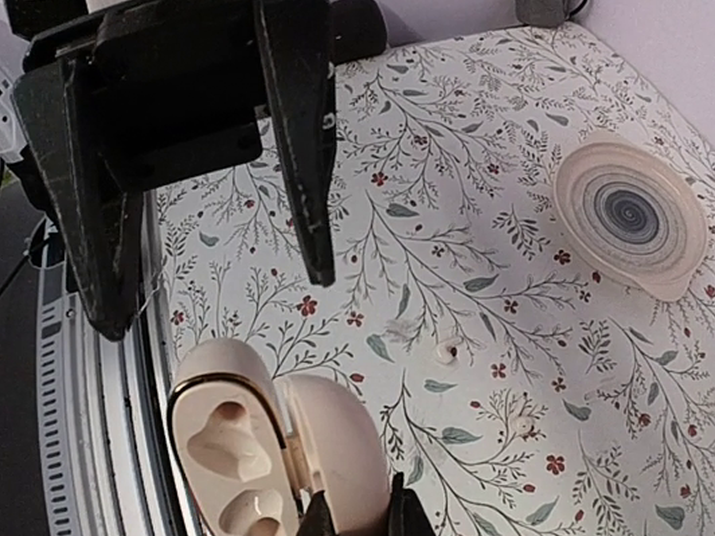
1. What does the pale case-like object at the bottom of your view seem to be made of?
plastic
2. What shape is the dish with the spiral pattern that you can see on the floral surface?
round, with small protruding edges
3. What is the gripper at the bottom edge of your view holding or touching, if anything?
a pale, open case-like object
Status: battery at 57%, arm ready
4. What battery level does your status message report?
57%
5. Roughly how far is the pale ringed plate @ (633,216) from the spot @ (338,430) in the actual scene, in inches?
about 18.2 inches
